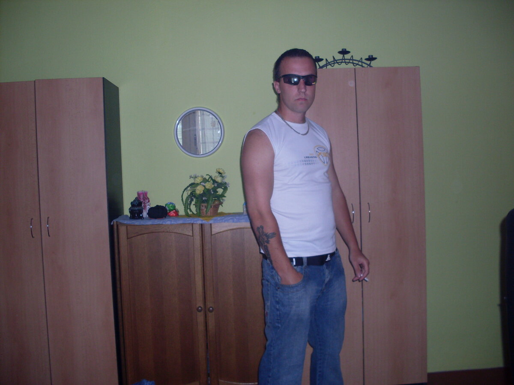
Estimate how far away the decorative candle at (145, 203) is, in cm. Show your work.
Opposite edges: (139, 190), (147, 217)
Real size ≈ 17.3 cm
Size in pixels = √((147 - 139)² + (217 - 190)²) = 28 px
Focal length ≈ 560 px
Distance from the camera = focal length × real size / size in pixels = 560 × 17.3 / 28 = 346.0 cm
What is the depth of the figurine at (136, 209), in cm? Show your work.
Opposite edges: (136, 197), (136, 219)
Real size ≈ 13.0 cm
Size in pixels = 219 - 197 = 22 px
Distance from the camera = focal length × real size / size in pixels = 560 × 13.0 / 22 = 330.9 cm
